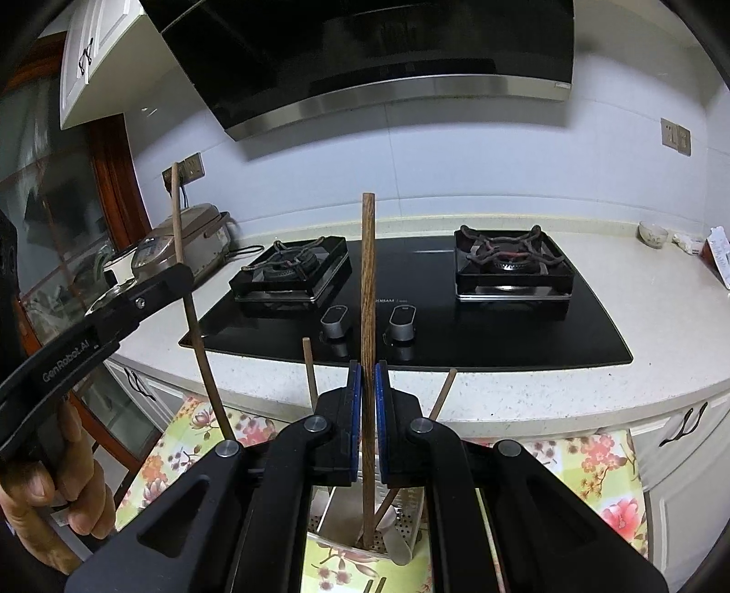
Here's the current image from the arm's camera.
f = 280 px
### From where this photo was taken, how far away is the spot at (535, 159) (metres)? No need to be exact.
Maybe 0.58 metres.

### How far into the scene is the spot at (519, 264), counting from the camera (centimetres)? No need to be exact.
The spot at (519, 264) sits about 42 centimetres away.

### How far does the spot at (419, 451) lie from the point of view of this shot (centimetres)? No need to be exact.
7 centimetres, roughly.

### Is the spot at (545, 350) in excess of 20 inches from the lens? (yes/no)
No

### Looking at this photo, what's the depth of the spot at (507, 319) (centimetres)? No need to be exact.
Its depth is about 39 centimetres.

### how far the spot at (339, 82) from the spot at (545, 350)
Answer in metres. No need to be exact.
Around 0.67 metres, point to point.

